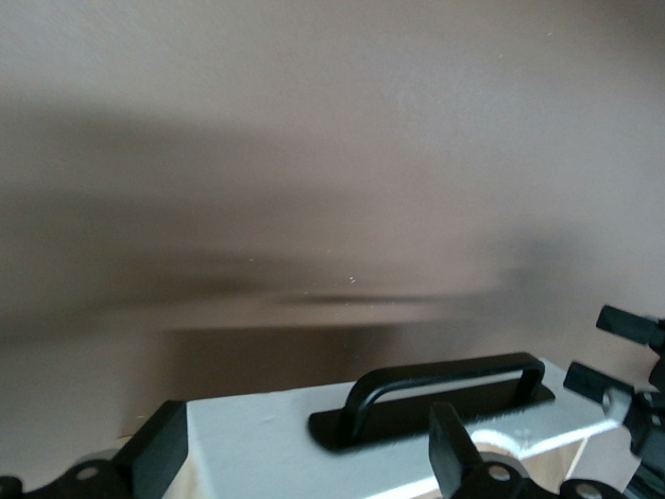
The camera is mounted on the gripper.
> which is nearer, the surface at [33, 65] or the surface at [587, 102]
the surface at [33, 65]
> Could you check if the surface at [35, 299] is closer to the camera than 10 cm? Write 1 for yes and 0 for no.
0
> Between the surface at [429, 196] and the surface at [590, 477], what's the distance (cm)?
~70.0 cm
> What is the distance between the camera and the surface at [393, 309] (cm)?
~43.1 cm
> Give me the direct distance from the surface at [393, 309] to the surface at [463, 289]. [cm]
~10.1 cm
> What's the z-distance of the surface at [429, 196] from the camera (cm)?
~39.6 cm
> Along the viewing direction, how far away is the surface at [463, 289] (cm)?
~47.7 cm
